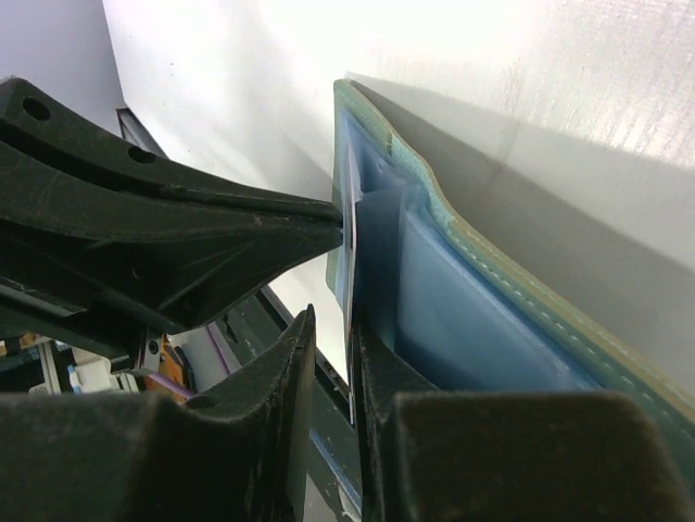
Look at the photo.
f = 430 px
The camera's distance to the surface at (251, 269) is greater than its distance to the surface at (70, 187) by 5 cm.
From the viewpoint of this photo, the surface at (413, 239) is 13 cm away.
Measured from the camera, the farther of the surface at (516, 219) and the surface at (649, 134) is the surface at (516, 219).
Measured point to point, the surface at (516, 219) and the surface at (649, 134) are 4 cm apart.
